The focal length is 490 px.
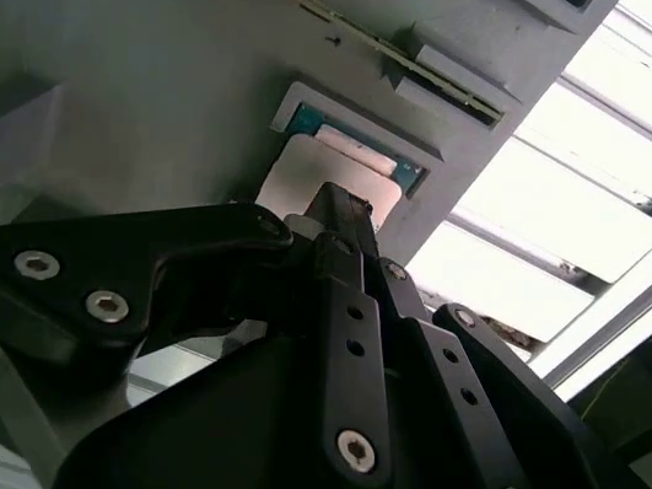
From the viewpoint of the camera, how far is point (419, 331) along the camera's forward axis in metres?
0.10

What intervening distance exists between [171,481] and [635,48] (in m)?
0.18

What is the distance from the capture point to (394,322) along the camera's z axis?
0.363 feet

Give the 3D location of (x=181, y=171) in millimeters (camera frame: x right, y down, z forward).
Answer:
(-54, -27, 177)

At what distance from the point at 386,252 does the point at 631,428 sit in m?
1.71

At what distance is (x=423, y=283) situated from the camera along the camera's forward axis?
212 mm

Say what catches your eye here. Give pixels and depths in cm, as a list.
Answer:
- grey fixture plate [160,69]: 15.8 cm
- cpu [300,172]: 16.2 cm

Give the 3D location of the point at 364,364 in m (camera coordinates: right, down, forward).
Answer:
(0.006, 0.020, 0.083)

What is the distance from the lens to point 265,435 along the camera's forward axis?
0.07 m

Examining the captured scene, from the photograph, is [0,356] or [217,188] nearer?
[0,356]

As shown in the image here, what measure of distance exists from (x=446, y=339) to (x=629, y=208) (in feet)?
0.44

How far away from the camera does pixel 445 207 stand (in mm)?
184

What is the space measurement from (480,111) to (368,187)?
4.3 cm

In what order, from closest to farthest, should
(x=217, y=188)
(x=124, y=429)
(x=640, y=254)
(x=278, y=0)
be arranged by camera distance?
(x=124, y=429) → (x=278, y=0) → (x=217, y=188) → (x=640, y=254)

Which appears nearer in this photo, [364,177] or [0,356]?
[0,356]

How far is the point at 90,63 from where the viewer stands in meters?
0.16

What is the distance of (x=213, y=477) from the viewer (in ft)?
0.20

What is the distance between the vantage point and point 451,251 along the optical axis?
7.99 inches
